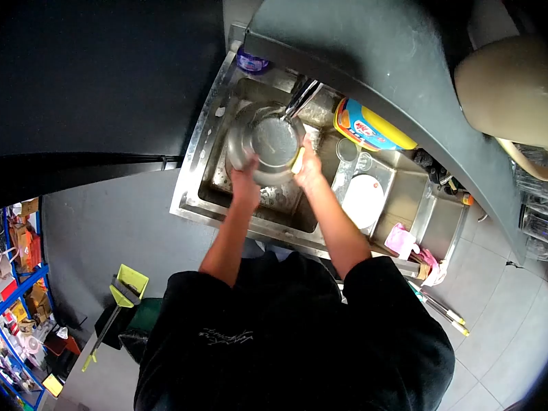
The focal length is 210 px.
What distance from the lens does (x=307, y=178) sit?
1.706 ft

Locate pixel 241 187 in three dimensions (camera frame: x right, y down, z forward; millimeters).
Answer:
(-74, -42, 481)

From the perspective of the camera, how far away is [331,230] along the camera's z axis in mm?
463

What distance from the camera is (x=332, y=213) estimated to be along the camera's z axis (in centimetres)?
47.3

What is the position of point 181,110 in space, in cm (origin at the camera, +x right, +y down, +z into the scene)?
(-25.7, -26.4, 50.6)

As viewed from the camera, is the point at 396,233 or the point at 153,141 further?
the point at 396,233

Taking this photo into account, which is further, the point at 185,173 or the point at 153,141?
the point at 185,173

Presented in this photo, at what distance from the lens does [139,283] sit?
1.288 m

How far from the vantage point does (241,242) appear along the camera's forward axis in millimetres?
468

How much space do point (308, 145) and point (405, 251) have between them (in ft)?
2.254

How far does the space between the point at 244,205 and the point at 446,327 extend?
123.7cm

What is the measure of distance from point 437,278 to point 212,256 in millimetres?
1222

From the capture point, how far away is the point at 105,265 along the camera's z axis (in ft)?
3.820

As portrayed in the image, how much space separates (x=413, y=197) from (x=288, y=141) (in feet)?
2.340

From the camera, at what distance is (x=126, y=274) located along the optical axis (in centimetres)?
126.6

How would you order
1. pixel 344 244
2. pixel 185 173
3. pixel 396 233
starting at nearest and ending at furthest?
pixel 344 244 < pixel 185 173 < pixel 396 233

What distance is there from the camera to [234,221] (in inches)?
18.30

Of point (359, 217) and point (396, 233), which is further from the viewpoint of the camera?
point (359, 217)

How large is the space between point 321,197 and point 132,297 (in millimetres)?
1571

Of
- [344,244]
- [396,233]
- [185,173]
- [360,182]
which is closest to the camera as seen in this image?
[344,244]

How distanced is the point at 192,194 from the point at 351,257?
1.590 ft

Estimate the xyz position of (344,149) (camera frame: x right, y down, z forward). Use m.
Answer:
(0.234, -0.184, 0.654)

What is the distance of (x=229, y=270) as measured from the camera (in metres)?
0.431
